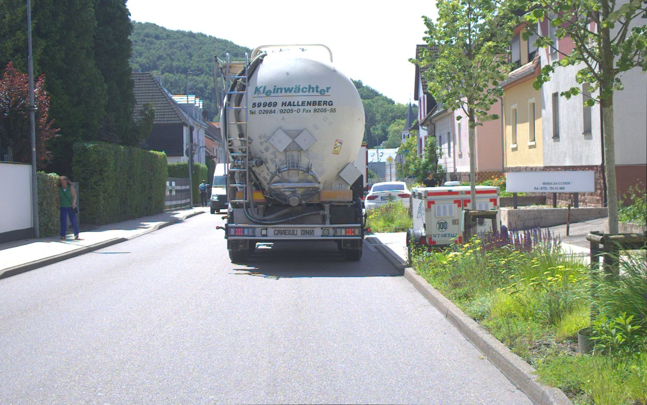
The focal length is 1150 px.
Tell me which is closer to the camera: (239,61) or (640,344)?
(640,344)

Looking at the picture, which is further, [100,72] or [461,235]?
[100,72]

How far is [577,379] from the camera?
7.82 meters

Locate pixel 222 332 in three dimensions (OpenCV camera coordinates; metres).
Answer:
(-1.01, 1.36, 11.78)

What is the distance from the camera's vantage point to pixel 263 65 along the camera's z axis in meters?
19.4

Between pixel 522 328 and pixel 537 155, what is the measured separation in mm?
33642

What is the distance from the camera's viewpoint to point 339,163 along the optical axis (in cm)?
1939

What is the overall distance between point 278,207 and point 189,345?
29.0 feet

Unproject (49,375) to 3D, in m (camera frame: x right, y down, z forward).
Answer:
(-2.17, 1.40, 9.22)

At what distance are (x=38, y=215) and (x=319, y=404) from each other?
72.4 ft

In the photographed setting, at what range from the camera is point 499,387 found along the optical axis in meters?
8.69

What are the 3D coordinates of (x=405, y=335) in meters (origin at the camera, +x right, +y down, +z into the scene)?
(0.86, 1.37, 11.69)

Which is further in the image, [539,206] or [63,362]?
[539,206]

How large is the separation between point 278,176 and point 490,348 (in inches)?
368

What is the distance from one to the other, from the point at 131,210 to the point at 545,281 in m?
32.5

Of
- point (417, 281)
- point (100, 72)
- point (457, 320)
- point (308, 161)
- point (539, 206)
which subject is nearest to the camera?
point (457, 320)

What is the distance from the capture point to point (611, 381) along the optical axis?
24.4ft

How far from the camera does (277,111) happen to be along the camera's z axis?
62.8 ft

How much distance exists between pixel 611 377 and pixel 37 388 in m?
4.15

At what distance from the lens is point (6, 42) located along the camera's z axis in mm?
37953

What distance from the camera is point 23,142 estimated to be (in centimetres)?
2922

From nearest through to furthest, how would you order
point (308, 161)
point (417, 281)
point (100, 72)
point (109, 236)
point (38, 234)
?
point (417, 281)
point (308, 161)
point (38, 234)
point (109, 236)
point (100, 72)

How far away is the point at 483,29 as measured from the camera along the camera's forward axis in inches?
673
